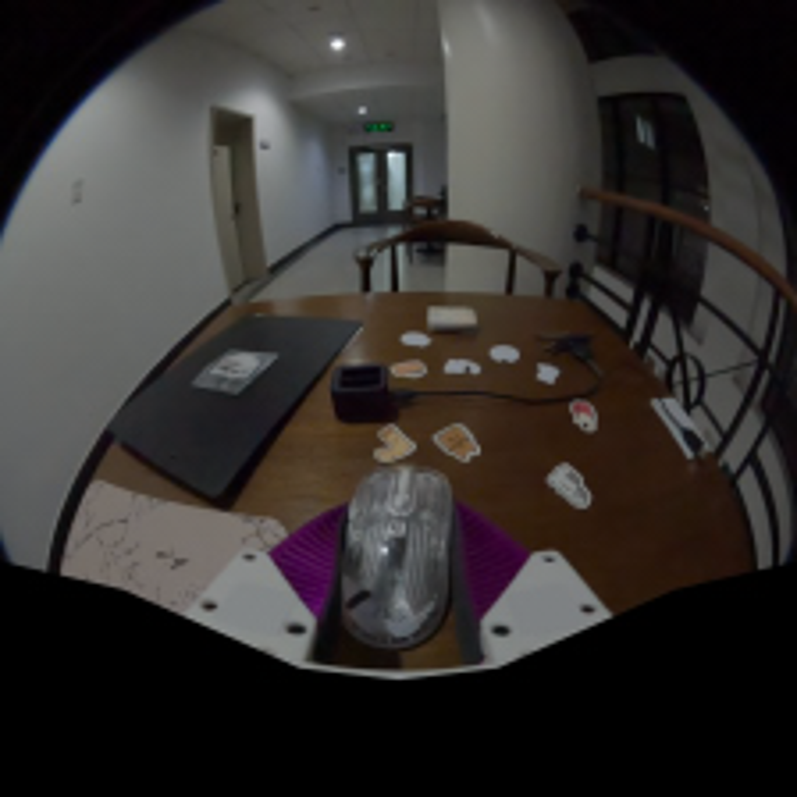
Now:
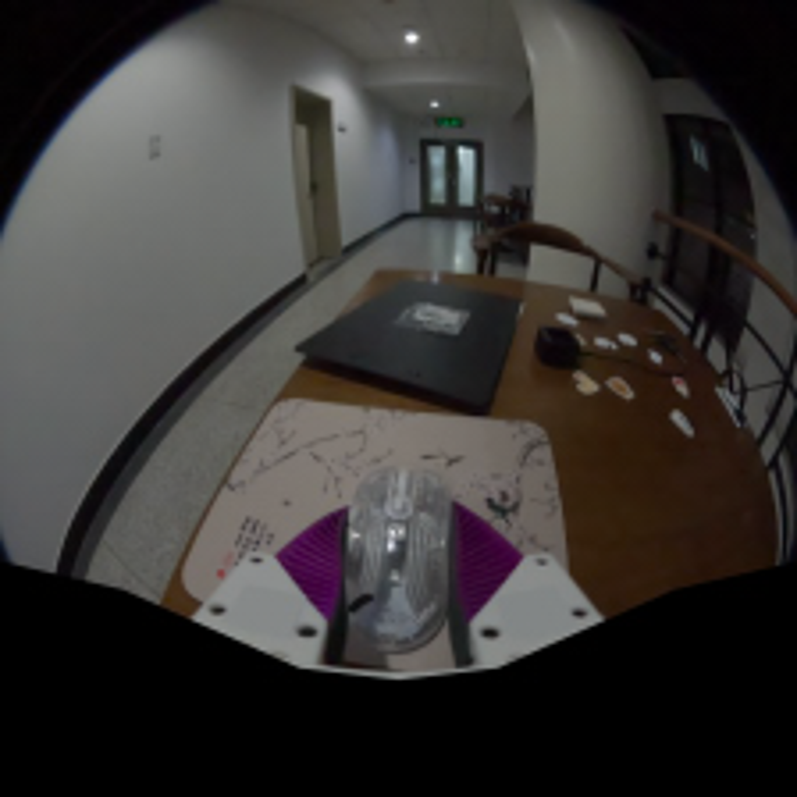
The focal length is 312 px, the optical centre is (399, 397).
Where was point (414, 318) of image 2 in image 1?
[211, 374]
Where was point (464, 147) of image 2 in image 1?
[393, 151]
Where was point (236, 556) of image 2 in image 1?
hidden
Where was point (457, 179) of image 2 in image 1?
[387, 185]
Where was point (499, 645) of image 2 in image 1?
on the gripper
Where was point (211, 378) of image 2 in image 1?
hidden
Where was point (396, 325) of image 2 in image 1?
[192, 387]
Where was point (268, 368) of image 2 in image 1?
hidden
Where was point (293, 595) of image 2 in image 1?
on the gripper
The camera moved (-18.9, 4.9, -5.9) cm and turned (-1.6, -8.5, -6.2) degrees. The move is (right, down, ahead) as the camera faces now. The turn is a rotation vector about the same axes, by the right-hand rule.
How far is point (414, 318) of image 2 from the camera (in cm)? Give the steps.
Match in image 1: (211, 374)
Lens distortion: too large to triangulate
Estimated depth ≈ 40.9 cm
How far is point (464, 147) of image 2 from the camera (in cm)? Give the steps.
Match in image 1: (393, 151)
Lens distortion: too large to triangulate
Estimated depth ≈ 466.9 cm
